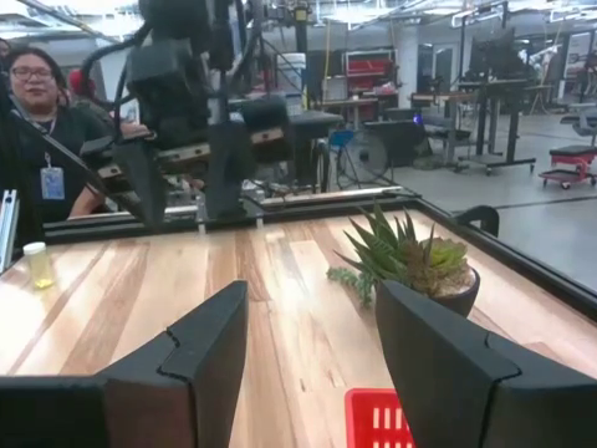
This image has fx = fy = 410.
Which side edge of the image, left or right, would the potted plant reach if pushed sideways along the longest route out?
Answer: Left.
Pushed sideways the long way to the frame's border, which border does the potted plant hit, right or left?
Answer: Left.
